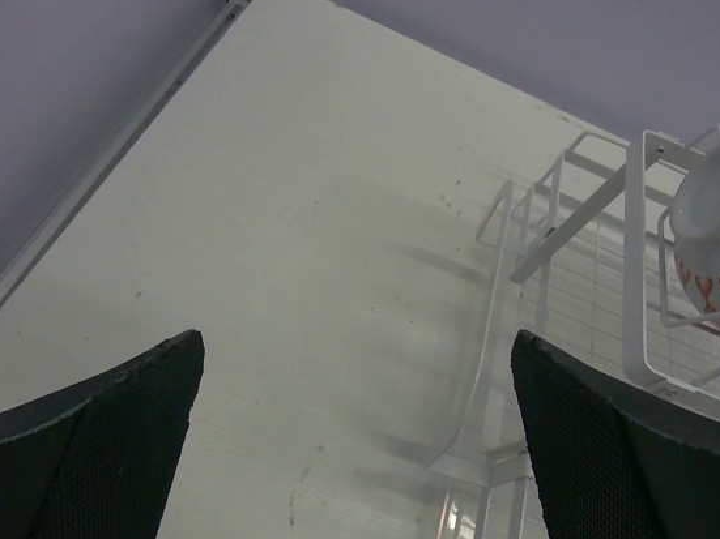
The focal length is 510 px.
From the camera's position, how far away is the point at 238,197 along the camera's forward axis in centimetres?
49.1

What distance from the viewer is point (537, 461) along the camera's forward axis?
0.124m

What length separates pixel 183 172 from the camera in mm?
490

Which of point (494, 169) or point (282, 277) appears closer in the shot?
point (282, 277)

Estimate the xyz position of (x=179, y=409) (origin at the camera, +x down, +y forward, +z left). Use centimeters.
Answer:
(3.7, 13.4, 4.7)

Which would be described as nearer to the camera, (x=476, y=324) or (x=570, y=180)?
(x=476, y=324)

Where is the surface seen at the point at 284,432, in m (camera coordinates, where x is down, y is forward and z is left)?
(0.127, 0.395, 0.059)

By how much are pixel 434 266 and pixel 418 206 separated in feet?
0.238

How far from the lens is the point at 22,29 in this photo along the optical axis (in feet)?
1.232

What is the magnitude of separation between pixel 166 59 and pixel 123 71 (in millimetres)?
67

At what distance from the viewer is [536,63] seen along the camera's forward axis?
2.174 ft

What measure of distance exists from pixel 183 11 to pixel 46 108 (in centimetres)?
23.2

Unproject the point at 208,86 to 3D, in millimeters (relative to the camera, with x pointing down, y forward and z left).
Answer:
(-194, 550, 160)

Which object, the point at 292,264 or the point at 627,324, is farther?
the point at 292,264

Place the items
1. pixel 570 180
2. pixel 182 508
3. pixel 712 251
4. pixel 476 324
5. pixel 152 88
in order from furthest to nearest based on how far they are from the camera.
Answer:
pixel 570 180, pixel 152 88, pixel 476 324, pixel 182 508, pixel 712 251

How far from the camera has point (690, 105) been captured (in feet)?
2.092

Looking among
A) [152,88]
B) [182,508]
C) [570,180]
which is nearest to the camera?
[182,508]

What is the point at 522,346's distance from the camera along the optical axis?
0.139m

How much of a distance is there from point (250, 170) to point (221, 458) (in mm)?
273

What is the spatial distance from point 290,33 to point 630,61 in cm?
42.0

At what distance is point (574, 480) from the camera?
4.00 inches

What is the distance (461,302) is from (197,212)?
0.262m

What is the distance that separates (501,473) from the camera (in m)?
0.337
